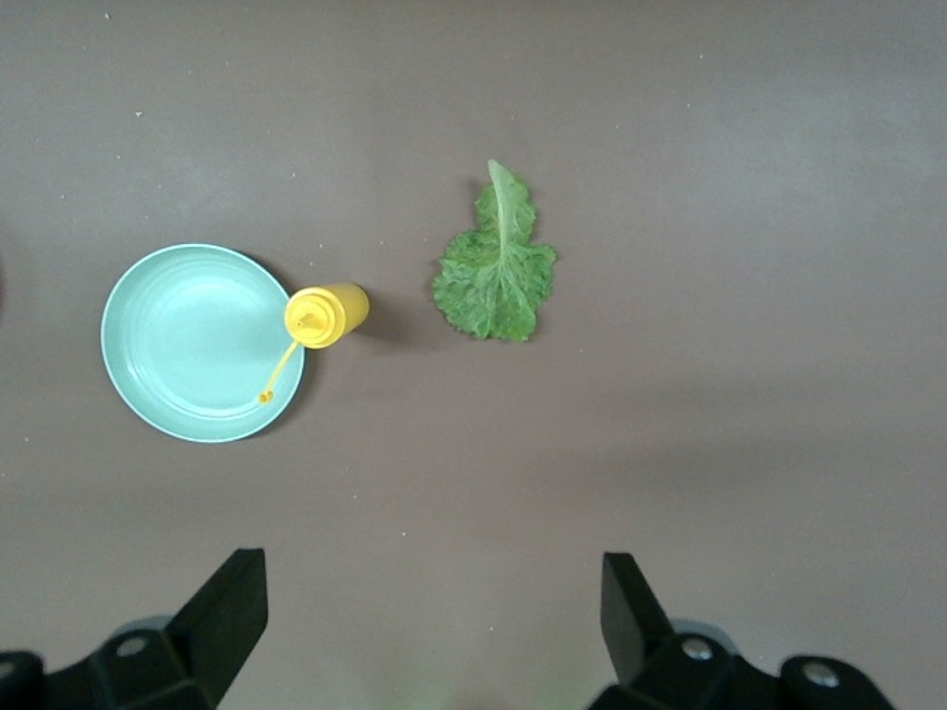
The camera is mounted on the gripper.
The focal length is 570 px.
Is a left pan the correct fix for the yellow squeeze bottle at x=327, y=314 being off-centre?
Yes.
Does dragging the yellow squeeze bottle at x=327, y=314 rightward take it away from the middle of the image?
No.
